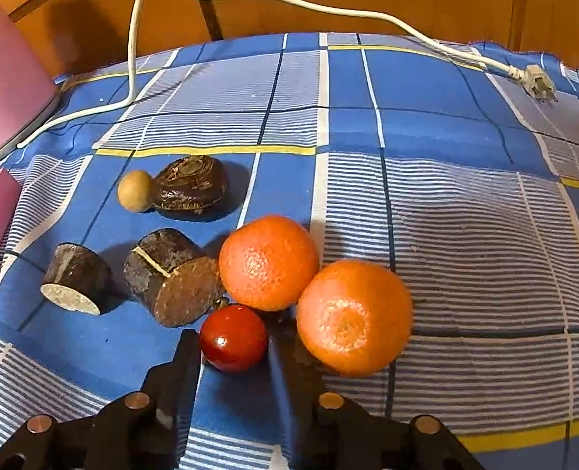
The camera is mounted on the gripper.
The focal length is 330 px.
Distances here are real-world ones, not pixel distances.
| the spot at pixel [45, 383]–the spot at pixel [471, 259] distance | 209 millimeters. |
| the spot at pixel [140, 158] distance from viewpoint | 209 millimeters. |
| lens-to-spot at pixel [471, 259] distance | 144 millimeters. |
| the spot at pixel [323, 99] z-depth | 230 millimeters. |
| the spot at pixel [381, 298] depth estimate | 100 millimeters. |
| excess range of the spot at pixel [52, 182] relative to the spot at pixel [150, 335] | 65 millimeters. |
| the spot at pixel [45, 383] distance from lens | 102 millimeters. |
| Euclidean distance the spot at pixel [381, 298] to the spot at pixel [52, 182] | 237 millimeters. |
